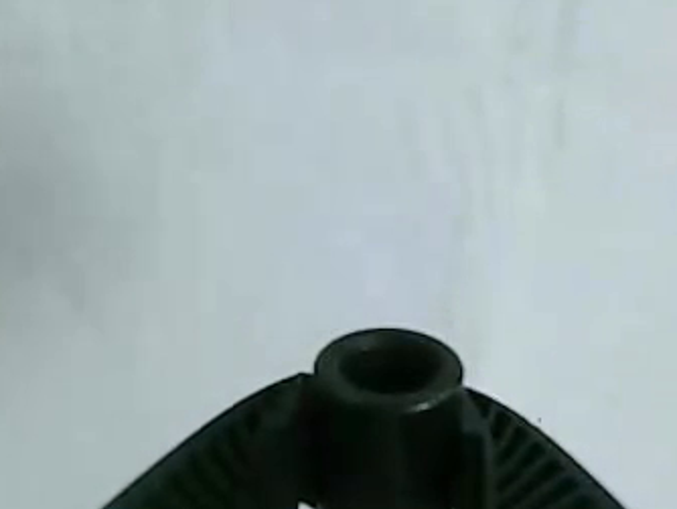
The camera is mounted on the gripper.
[INFO] lens-to-spot at pixel (659, 410) distance (millimeters): 245
[INFO] the upright sleeve at (388, 483) distance from viewpoint (millimeters): 120
[INFO] true distance the spot at pixel (369, 353) to the upright sleeve at (388, 483) (millimeters): 19
[INFO] closest to lens, the spot at pixel (450, 84) or the spot at pixel (369, 353): spot at pixel (369, 353)
[INFO] distance between the spot at pixel (659, 410) and the spot at pixel (217, 276) (millimeters): 125
[INFO] the spot at pixel (19, 493) z distance from camera (millimeters): 224
[INFO] the spot at pixel (185, 41) camera range (millimeters): 242
[INFO] depth reading for the spot at pixel (217, 276) (millimeters): 236
